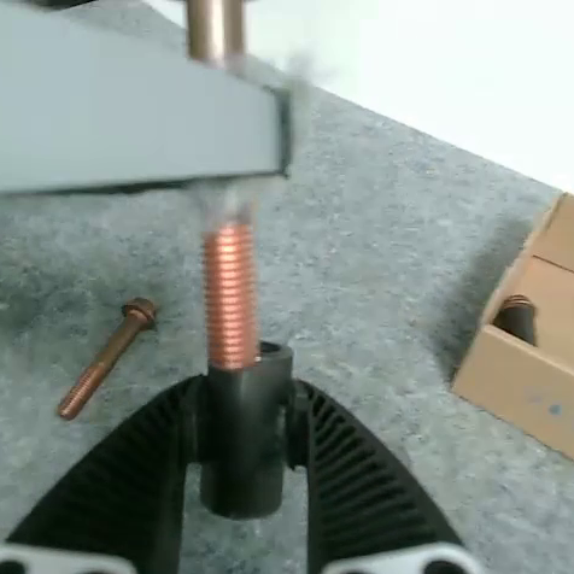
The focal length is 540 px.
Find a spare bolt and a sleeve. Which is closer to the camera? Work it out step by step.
Spare bolt: at (107, 357), depth ≈ 27.5 cm
Sleeve: at (241, 452), depth ≈ 11.0 cm
Compare the depths: 11.0 < 27.5
Closer: sleeve
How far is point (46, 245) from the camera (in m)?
0.341
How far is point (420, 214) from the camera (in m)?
0.404
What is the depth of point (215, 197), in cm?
11.4
